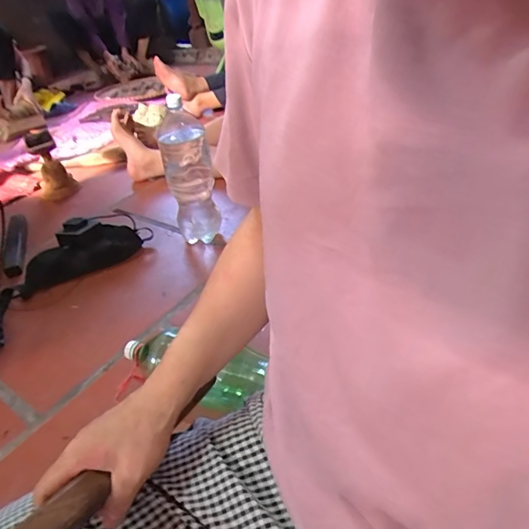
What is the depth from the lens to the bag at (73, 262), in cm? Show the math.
Edge pixels: (18, 289), (143, 240)
Actual span parallel to the image plane: about 30.5 cm
Span in pixels = sqrt((143 - 18)^2 + (289 - 240)^2) = 134 px
Focal length: about 430 px
Depth = focal length * actual span / span in pixels = 430 * 30.5 / 134 = 97.9 cm
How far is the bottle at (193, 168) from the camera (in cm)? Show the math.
Edge pixels: (171, 93), (205, 243)
Actual span parallel to the image plane: about 35.4 cm
Span in pixels = sqrt((205 - 171)^2 + (243 - 93)^2) = 154 px
Depth = focal length * actual span / span in pixels = 430 * 35.4 / 154 = 98.8 cm
